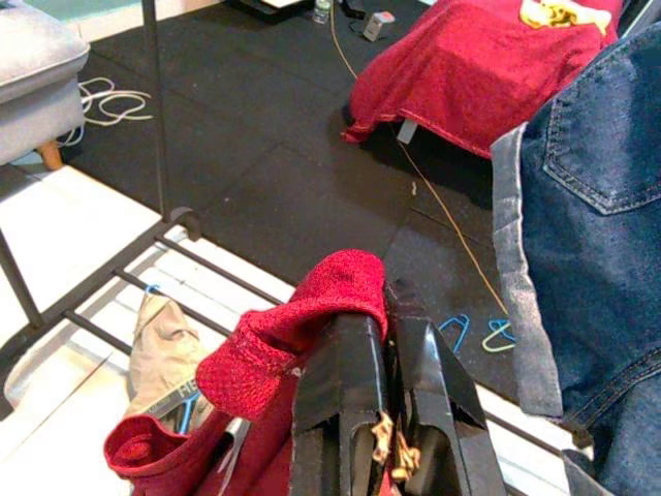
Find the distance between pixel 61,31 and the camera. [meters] 0.884 meters
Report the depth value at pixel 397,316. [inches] 3.3 inches
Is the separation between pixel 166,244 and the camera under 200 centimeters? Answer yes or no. yes
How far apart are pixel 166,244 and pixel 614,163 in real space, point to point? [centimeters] 76.6 centimeters
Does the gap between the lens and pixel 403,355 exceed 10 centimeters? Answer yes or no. no
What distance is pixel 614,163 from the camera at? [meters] 0.267 meters
